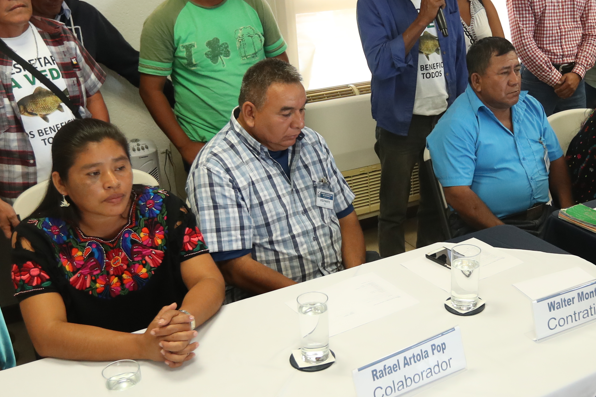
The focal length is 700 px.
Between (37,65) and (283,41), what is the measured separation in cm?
102

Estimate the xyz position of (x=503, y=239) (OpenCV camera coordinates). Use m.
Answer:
(0.59, 0.12, 1.93)

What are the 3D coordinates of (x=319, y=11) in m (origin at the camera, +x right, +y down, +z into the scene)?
(0.13, -0.97, 3.72)

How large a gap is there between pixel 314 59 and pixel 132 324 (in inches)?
89.7

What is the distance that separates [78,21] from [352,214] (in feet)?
4.74

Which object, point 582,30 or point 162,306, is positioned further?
point 582,30

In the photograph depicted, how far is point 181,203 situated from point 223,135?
0.30 meters

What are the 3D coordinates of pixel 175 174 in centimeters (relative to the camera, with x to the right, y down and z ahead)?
(-56, -11, 345)

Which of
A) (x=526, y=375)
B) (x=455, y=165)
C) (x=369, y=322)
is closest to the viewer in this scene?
(x=526, y=375)

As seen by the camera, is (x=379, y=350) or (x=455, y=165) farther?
(x=455, y=165)

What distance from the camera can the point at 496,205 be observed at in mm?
2427

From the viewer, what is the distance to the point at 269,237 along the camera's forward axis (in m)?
2.08

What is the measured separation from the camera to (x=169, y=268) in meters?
1.84

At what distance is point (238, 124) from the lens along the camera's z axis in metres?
2.09

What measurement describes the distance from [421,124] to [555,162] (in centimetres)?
79

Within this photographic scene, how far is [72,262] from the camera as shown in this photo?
1.74 metres

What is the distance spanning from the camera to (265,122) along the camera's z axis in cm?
200

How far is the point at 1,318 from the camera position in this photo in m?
1.92

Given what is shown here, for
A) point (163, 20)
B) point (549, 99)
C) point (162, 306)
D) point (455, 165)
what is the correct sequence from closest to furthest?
point (162, 306)
point (455, 165)
point (163, 20)
point (549, 99)

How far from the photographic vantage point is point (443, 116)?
95.9 inches

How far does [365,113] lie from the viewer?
144 inches

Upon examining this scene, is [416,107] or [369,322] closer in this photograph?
[369,322]

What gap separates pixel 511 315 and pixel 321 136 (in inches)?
59.8
